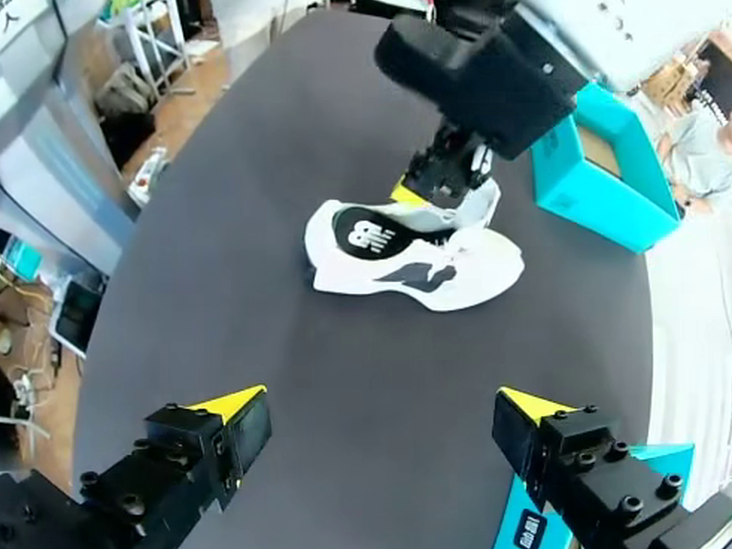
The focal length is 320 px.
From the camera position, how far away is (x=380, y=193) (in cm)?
46.6

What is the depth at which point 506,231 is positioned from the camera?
0.47 m

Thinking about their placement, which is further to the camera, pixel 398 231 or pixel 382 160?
pixel 382 160

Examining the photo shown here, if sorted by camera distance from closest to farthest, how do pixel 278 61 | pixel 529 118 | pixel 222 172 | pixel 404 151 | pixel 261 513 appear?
pixel 529 118
pixel 261 513
pixel 222 172
pixel 404 151
pixel 278 61

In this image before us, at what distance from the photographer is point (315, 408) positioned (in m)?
0.35

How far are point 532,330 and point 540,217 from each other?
211 millimetres

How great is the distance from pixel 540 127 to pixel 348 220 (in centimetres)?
22.2

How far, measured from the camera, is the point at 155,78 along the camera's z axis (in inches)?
54.04

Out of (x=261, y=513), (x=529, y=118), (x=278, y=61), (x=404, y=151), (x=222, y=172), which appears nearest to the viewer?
(x=529, y=118)

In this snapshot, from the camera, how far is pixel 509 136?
0.527 ft

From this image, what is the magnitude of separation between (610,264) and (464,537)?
54.2 centimetres

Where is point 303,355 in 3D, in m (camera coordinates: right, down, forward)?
(-0.077, 0.099, 0.370)

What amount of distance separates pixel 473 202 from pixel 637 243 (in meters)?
0.48

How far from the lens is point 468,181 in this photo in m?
0.18

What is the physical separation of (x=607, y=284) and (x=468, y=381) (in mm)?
348

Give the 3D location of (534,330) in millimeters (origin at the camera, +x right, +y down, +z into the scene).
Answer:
(249, 83, 412)

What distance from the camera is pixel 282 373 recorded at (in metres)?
0.36

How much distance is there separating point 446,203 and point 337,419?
1.149 feet

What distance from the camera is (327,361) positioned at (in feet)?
1.22

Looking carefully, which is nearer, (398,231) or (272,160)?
(398,231)

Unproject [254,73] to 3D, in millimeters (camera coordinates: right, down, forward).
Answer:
(-250, -437, 554)

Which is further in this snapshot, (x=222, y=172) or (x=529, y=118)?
(x=222, y=172)

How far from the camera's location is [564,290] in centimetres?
44.2
